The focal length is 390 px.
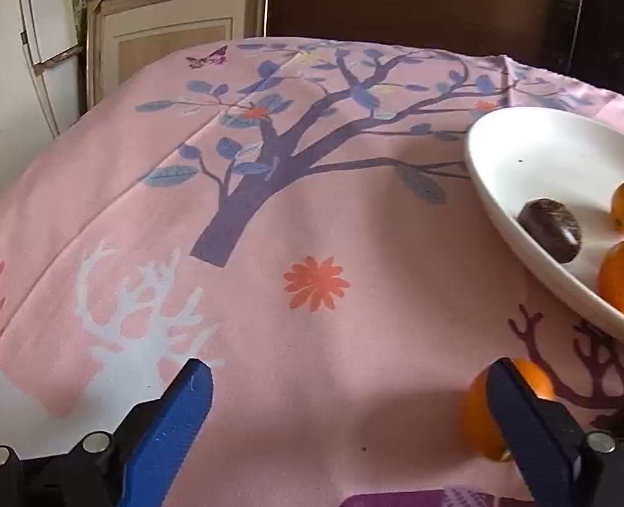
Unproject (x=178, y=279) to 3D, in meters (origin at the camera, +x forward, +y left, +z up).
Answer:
(0.194, 0.070, -0.013)

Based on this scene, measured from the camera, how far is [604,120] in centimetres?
35.3

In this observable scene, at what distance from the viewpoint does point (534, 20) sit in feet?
2.606

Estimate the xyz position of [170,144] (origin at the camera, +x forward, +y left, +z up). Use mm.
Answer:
(290, 116, 88)

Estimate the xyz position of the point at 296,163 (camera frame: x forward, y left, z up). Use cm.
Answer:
(26.5, 1.2, 6.2)

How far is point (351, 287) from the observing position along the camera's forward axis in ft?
0.612

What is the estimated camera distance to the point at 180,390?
0.094m

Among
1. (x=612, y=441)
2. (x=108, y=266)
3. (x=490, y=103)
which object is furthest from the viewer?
(x=490, y=103)

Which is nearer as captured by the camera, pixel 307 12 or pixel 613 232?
pixel 613 232

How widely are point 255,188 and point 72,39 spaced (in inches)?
51.32

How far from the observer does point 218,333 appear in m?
0.171

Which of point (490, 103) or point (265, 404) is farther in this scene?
point (490, 103)

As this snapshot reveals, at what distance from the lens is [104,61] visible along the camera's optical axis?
1032mm

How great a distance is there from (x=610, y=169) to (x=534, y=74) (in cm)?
25.2

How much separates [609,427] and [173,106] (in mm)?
416

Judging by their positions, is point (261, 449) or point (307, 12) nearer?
point (261, 449)

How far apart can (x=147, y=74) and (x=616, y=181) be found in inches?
20.78

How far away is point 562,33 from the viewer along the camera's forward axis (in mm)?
788

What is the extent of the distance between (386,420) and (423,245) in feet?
0.334

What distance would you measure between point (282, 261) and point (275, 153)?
108mm

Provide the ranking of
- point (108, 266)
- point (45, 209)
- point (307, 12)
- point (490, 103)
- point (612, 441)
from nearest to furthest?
point (612, 441) < point (108, 266) < point (45, 209) < point (490, 103) < point (307, 12)

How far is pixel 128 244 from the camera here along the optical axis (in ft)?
0.688

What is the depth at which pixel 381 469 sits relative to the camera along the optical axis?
126mm
